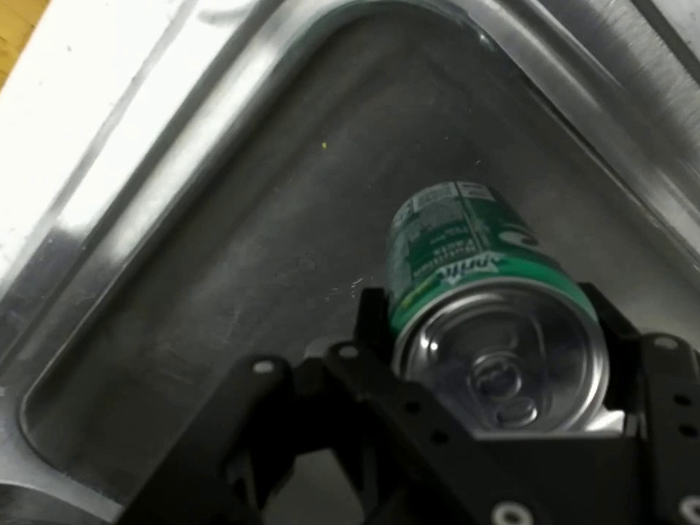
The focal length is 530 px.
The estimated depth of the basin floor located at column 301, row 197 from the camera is 0.381 meters.
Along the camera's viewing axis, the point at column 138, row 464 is 0.385 meters out.
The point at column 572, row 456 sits 0.088 meters from the camera.
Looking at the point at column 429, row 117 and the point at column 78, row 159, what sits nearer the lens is the point at column 78, row 159.
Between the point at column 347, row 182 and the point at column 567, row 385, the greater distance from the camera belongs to the point at column 347, row 182.
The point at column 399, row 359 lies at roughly 0.138 meters from the camera.
